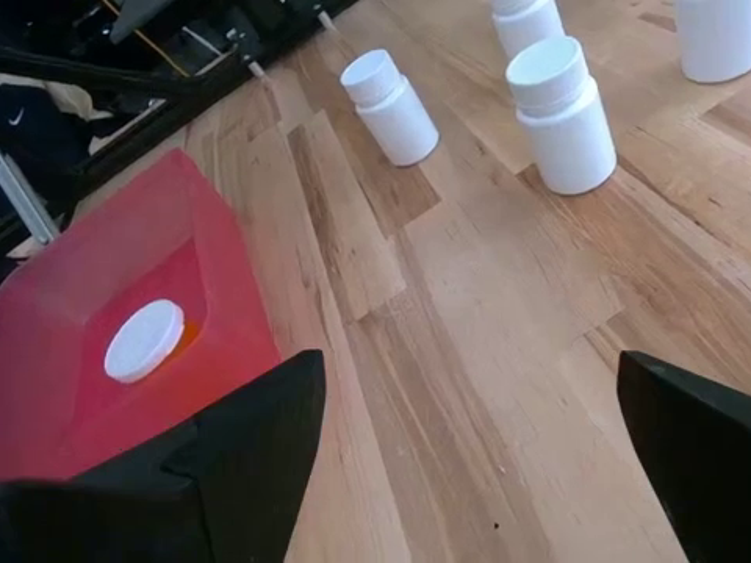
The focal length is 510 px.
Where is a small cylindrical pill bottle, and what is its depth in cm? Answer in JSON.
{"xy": [553, 85], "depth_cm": 22.5}
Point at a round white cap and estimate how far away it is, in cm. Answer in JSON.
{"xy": [371, 75], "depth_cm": 31.3}
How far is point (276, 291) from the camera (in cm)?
34.5
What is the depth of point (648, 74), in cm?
30.2
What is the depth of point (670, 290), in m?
0.21
